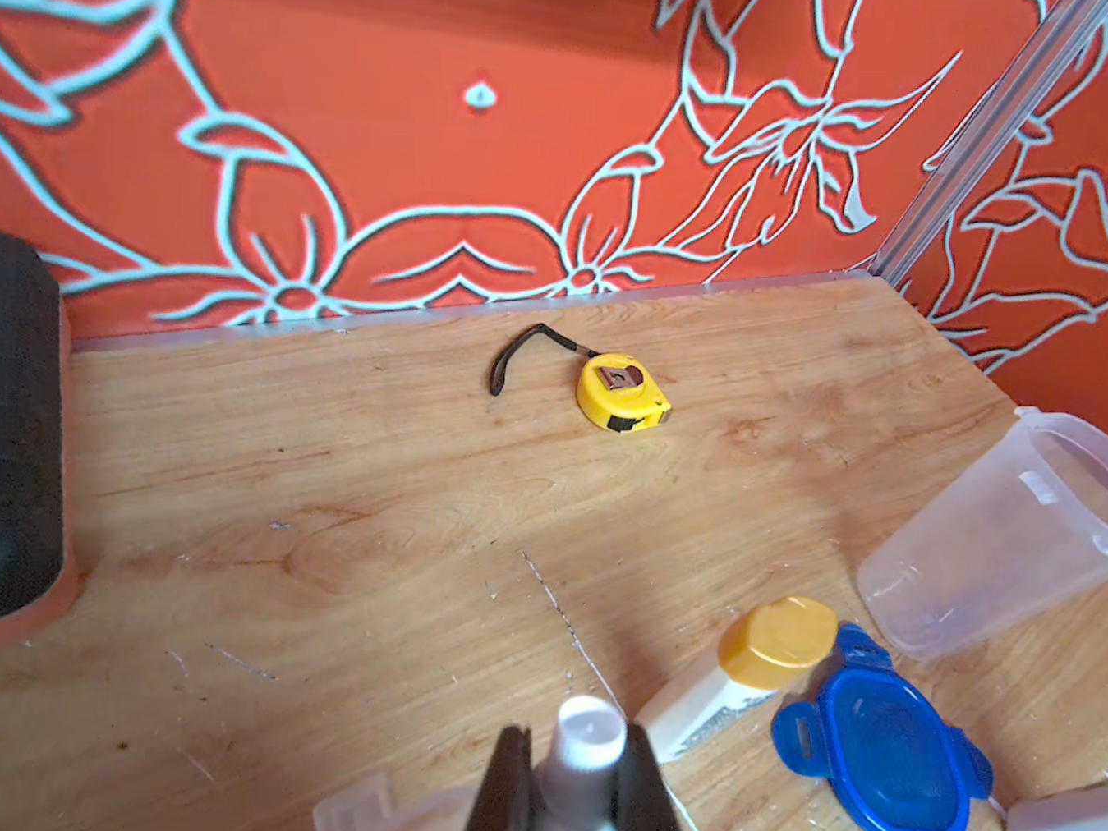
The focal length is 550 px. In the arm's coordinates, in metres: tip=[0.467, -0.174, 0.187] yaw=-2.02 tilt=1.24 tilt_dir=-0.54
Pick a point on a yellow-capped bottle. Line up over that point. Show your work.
Yellow-capped bottle: pixel (770, 648)
Where the gripper would land: (580, 755)
Offset right in the image: about 0.079 m
Offset up in the image: about 0.049 m
Image right, in the arm's axes = (cos(yaw), sin(yaw)) = (cos(-2.02), sin(-2.02)) = (-0.434, -0.901)
Image up, in the arm's axes = (-sin(yaw), cos(yaw)) = (0.901, -0.434)
Move = offset right * image right + offset up * image up = 0.079 * (-0.434, -0.901) + 0.049 * (0.901, -0.434) = (0.010, -0.092) m
New position = tip + move = (0.467, -0.174) + (0.010, -0.092) = (0.477, -0.266) m
Length of the move = sqrt(0.010^2 + (-0.092)^2) = 0.093 m
Lined up before moving (within 0.02 m)? 0.093 >= 0.02, so no
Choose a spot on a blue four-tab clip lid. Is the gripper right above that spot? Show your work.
Blue four-tab clip lid: pixel (869, 736)
Where the gripper would land: (580, 755)
Offset right in the image: about 0.204 m
Offset up in the image: about 0.067 m
Image right, in the arm's axes = (cos(yaw), sin(yaw)) = (cos(-2.02), sin(-2.02)) = (-0.434, -0.901)
Image up, in the arm's axes = (-sin(yaw), cos(yaw)) = (0.901, -0.434)
Move = offset right * image right + offset up * image up = 0.204 * (-0.434, -0.901) + 0.067 * (0.901, -0.434) = (-0.028, -0.213) m
New position = tip + move = (0.467, -0.174) + (-0.028, -0.213) = (0.439, -0.387) m
Length of the move = sqrt((-0.028)^2 + (-0.213)^2) = 0.215 m
Lined up (within 0.02 m)? 0.215 >= 0.02, so no
